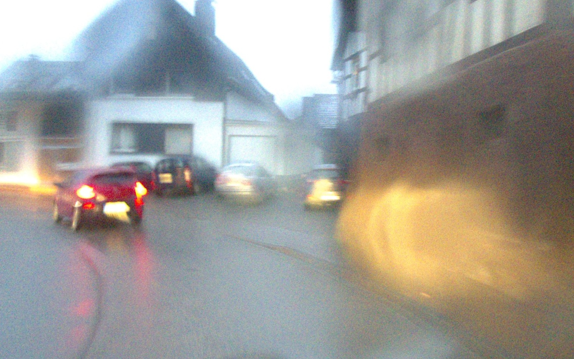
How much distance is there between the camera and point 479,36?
8158 millimetres

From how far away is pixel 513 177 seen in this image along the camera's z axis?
7.33 m

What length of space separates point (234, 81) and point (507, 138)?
71.9 feet

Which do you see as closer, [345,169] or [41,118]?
[345,169]

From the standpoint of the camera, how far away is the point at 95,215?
14.4 meters

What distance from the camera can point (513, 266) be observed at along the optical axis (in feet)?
23.7

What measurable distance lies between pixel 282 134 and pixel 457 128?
785 inches

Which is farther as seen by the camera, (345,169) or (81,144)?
(81,144)

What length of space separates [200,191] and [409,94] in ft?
50.2

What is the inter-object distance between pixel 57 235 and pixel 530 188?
36.4 ft

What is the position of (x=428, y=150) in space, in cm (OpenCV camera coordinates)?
(228, -44, 992)

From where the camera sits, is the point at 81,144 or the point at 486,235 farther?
the point at 81,144

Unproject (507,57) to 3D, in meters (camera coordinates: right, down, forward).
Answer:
(2.66, -1.41, 7.39)

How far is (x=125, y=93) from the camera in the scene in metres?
29.9

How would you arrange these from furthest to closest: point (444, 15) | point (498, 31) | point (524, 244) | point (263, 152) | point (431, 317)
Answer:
point (263, 152) → point (444, 15) → point (498, 31) → point (524, 244) → point (431, 317)

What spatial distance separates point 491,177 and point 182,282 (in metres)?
4.35

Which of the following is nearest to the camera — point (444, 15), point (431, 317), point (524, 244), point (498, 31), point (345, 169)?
point (431, 317)

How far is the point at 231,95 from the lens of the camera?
29.9 metres

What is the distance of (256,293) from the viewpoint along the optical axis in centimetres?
798

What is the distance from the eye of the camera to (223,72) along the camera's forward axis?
93.8 feet

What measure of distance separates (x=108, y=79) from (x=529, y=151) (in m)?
26.0

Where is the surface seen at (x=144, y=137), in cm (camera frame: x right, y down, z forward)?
(-681, -193, 2957)

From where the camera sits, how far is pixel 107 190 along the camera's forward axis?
47.8 ft
